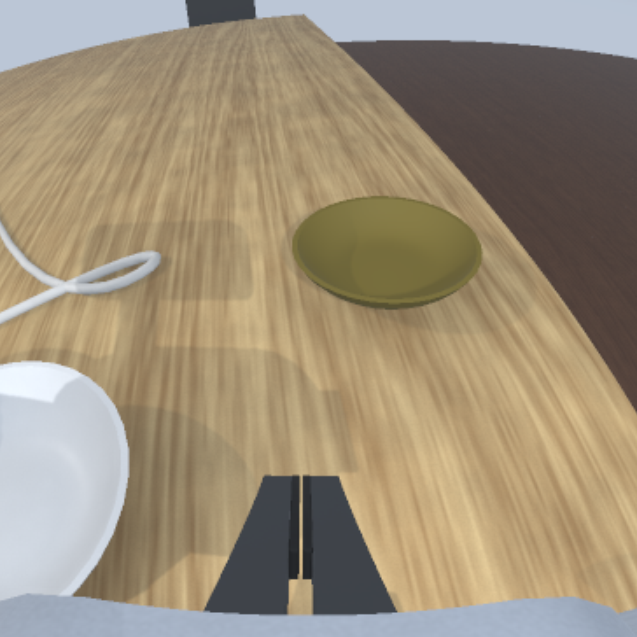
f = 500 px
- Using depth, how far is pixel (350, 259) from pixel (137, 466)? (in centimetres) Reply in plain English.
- Between pixel (350, 259) and pixel (137, 466), the distance is 16.2 centimetres.
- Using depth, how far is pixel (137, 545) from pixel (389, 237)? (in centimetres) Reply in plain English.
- Between pixel (137, 545) and pixel (389, 237), the distance is 21.8 centimetres.
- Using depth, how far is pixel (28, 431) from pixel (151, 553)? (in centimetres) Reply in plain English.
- Between pixel (28, 431) and pixel (151, 553), the distance is 8.4 centimetres.
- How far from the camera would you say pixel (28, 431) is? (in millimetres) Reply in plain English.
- Pixel (28, 431) sits 193 millimetres from the camera.
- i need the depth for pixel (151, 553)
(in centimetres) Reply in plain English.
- Along the camera's viewing axis, pixel (151, 553) is 16.1 centimetres out.
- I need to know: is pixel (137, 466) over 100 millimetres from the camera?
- yes
